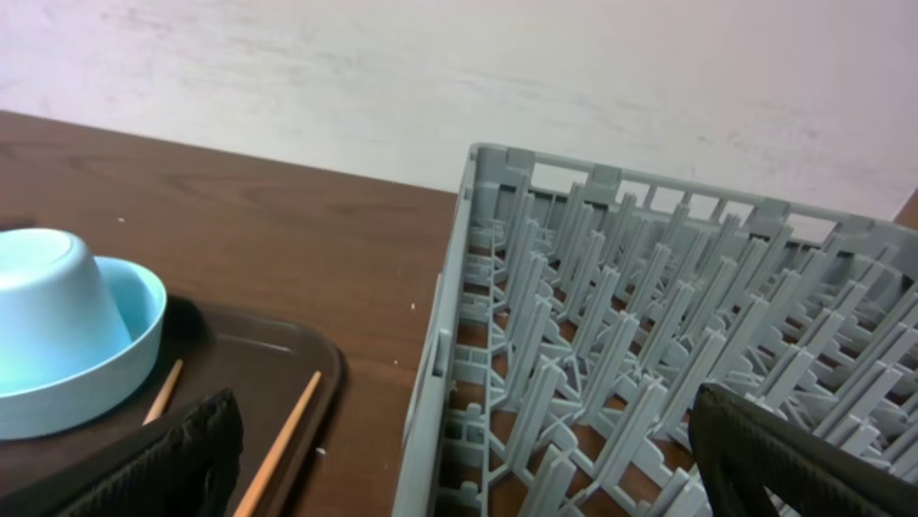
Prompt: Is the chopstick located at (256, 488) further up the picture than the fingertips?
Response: no

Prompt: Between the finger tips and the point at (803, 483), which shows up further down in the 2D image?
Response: the point at (803, 483)

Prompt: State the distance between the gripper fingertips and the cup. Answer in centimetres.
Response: 24.3

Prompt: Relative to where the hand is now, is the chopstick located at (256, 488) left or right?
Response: left

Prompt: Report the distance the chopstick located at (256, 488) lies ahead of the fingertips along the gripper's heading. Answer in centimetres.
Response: 9.3

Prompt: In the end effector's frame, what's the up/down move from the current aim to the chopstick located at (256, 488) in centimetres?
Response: down: 13.4

